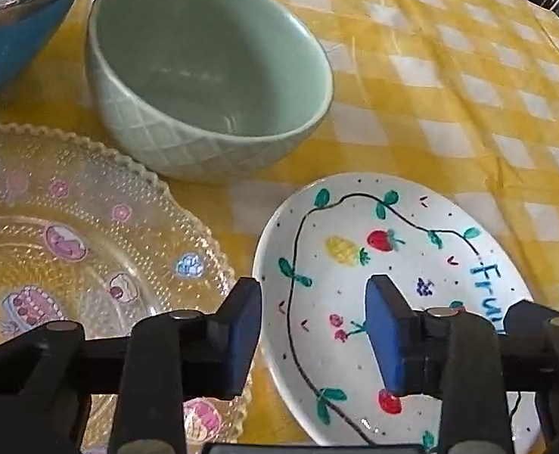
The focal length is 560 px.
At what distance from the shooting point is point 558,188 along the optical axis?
0.347 m

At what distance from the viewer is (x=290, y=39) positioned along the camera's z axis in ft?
0.754

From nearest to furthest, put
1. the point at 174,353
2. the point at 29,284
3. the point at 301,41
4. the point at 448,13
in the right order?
the point at 174,353 < the point at 29,284 < the point at 301,41 < the point at 448,13

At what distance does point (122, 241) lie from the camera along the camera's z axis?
19.6 centimetres

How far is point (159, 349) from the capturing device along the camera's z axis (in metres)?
0.091

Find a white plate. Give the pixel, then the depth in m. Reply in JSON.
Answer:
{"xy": [371, 226], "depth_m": 0.247}

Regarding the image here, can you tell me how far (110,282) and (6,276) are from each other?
3.6 centimetres

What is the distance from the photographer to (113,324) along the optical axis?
0.181 m

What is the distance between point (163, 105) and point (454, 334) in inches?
6.83

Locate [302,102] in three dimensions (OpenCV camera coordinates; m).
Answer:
(0.009, -0.049, 0.220)

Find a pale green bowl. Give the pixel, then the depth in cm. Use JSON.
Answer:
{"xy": [205, 75], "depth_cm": 23.9}

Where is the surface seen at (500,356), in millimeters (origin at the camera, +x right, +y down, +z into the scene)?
(38, 23, 92)

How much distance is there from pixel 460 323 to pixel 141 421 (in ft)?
0.192

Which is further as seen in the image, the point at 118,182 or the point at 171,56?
the point at 171,56

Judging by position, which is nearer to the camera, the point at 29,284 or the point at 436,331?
the point at 436,331

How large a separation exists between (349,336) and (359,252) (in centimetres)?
4.1

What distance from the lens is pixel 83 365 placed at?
0.301 feet

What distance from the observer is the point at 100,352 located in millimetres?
96

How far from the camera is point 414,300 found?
0.770 ft
